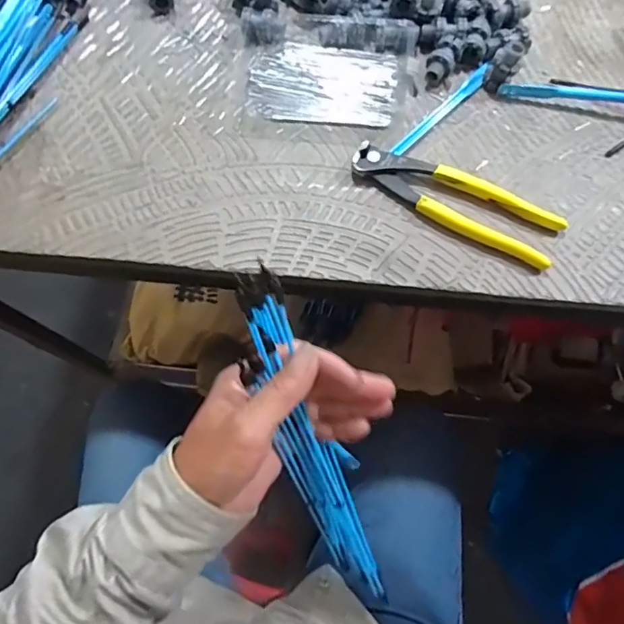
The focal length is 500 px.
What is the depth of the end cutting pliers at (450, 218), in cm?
38.8
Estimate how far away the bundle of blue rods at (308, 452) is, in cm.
32.7
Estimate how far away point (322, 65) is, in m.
0.42
